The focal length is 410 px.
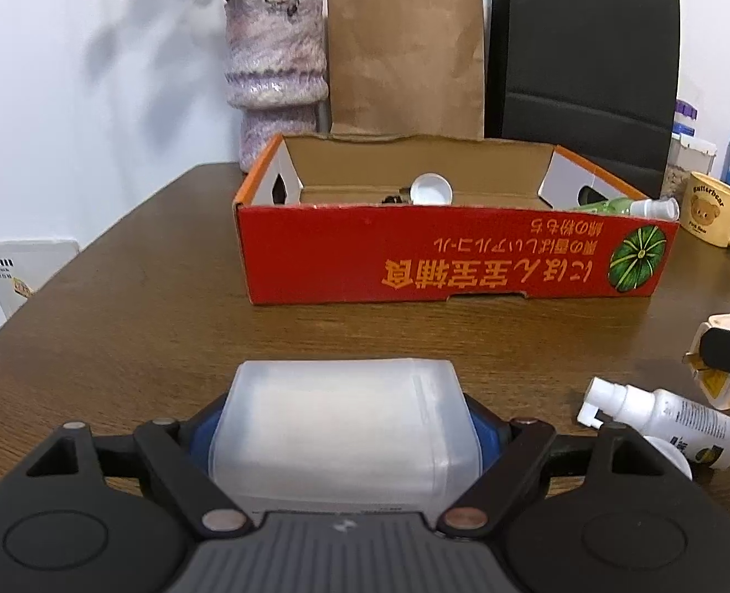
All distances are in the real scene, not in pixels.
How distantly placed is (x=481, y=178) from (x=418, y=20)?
0.729ft

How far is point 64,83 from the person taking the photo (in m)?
0.539

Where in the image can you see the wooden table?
[128, 333]

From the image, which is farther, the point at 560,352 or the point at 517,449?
the point at 560,352

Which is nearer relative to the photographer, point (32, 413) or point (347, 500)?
point (347, 500)

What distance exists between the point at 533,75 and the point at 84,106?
2.401ft

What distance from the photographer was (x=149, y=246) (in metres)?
0.345

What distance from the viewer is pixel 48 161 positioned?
24.58 inches

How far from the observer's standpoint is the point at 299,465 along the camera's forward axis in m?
0.096

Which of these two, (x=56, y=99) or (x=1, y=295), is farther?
(x=1, y=295)

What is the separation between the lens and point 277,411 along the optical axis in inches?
4.26

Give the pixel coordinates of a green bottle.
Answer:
[620, 205]

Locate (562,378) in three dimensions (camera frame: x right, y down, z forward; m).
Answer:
(0.114, 0.047, 0.216)

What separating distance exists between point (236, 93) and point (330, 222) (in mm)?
327

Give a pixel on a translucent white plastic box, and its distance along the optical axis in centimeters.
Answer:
(342, 427), 10.6 centimeters

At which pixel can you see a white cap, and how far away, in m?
(430, 189), 0.394 m

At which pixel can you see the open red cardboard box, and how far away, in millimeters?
[460,266], 261 millimeters

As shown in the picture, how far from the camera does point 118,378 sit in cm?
20.4

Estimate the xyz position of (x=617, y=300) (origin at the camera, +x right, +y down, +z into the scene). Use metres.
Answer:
(0.202, 0.003, 0.286)

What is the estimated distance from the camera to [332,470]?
0.096 metres

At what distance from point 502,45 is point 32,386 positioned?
573 mm

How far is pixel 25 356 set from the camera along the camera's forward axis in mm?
211

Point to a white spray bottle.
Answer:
(681, 427)
